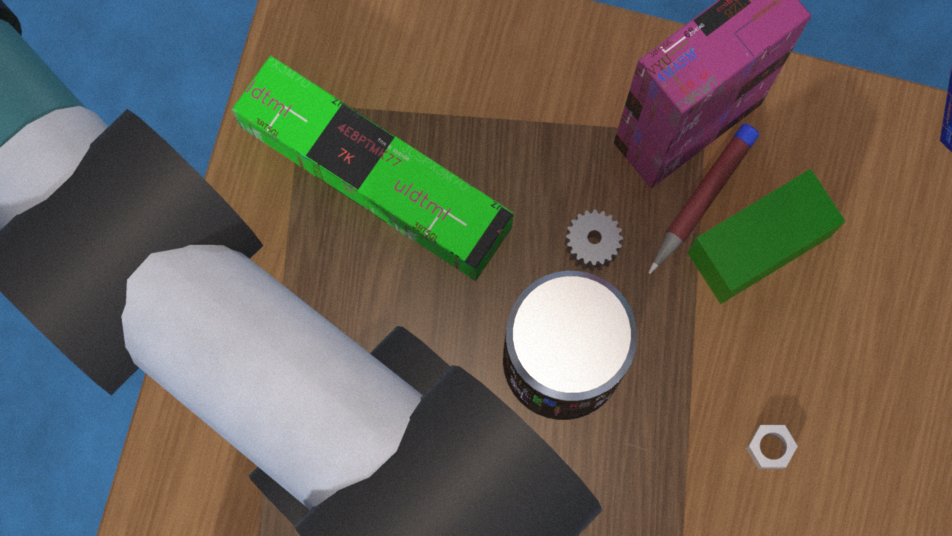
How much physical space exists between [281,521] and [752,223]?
1.110 feet

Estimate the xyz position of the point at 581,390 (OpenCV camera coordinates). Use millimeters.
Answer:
(59, 68, 1007)

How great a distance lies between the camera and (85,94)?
1956 millimetres

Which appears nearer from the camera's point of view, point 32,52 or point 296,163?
point 32,52

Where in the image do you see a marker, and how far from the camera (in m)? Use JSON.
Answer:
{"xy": [706, 191], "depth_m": 1.128}

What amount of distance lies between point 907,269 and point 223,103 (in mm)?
1000

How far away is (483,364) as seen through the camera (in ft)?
3.677

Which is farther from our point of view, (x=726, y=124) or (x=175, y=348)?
(x=726, y=124)

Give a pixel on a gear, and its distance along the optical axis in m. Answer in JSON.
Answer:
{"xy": [596, 230], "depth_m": 1.115}

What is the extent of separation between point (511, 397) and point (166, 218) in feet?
0.993

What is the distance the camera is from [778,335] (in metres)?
1.125

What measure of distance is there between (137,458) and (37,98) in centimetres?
27.1

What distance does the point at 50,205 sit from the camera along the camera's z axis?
90.1 centimetres

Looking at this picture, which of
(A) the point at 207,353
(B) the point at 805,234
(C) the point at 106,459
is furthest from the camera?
(C) the point at 106,459

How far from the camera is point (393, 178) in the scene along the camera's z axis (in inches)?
43.29

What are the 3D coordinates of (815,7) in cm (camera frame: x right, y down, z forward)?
(37.1, -28.4, 197.6)

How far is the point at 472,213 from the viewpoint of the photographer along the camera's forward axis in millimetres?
1096

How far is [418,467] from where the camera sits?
2.730 feet

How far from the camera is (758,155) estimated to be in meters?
1.147
